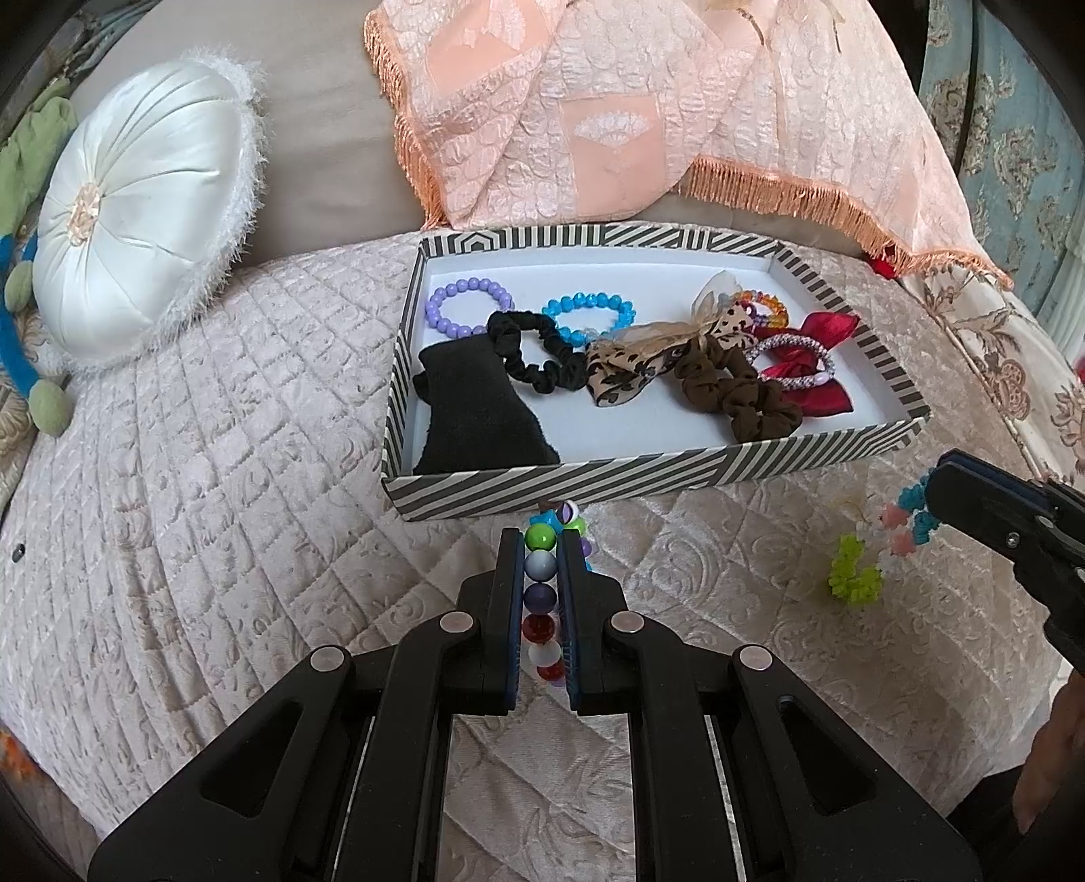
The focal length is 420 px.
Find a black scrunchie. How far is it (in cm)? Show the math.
Pixel: (567, 372)
Opposite edges: (496, 312), (571, 390)
Apparent span = √((571 − 496)² + (390 − 312)²) = 108 px
True span ≈ 6.0 cm
Depth = focal length × true span ÷ apparent span = 420 × 6.0 ÷ 108 = 23.3 cm
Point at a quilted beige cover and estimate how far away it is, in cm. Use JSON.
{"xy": [209, 528], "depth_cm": 17.8}
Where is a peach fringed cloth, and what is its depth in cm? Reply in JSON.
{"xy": [536, 111], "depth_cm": 32.6}
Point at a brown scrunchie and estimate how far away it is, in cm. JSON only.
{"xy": [755, 406], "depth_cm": 20.7}
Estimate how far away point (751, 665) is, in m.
0.062
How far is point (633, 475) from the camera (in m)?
0.172
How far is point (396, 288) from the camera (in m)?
0.313
